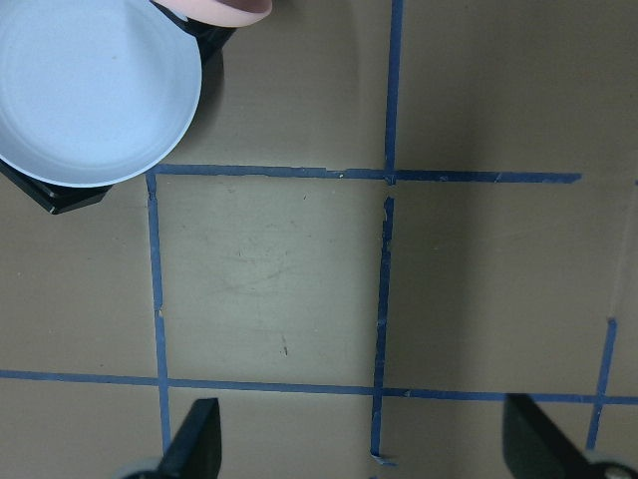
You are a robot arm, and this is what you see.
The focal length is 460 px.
(1) Check whether the distance from the camera to the spot at pixel (573, 92) exceeds 80 centimetres.
[1] Yes
[2] No
Solution: [2]
(2) What depth would a depth sensor at the camera report for the spot at pixel (592, 257)?
[1] 68 centimetres
[2] 47 centimetres
[3] 98 centimetres
Solution: [2]
(3) For this image, determine the depth of the spot at pixel (464, 166).
[1] 106 centimetres
[2] 163 centimetres
[3] 69 centimetres
[4] 45 centimetres
Solution: [4]
